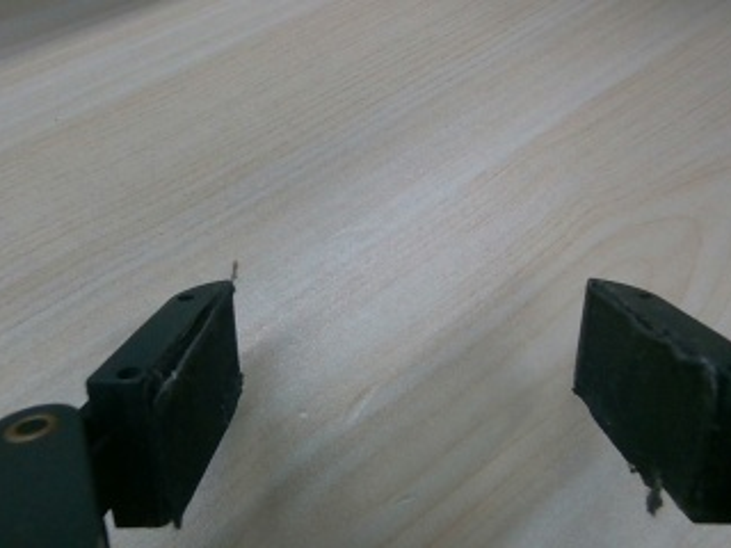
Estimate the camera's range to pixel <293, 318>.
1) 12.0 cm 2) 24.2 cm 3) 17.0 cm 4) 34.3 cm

1

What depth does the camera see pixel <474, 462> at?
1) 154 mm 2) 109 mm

2

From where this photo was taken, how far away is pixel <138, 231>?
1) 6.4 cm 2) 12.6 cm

2

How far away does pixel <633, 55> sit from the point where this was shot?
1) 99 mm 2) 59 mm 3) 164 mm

3

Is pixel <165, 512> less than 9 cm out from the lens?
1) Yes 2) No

1

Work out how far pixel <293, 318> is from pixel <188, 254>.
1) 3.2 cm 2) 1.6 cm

1

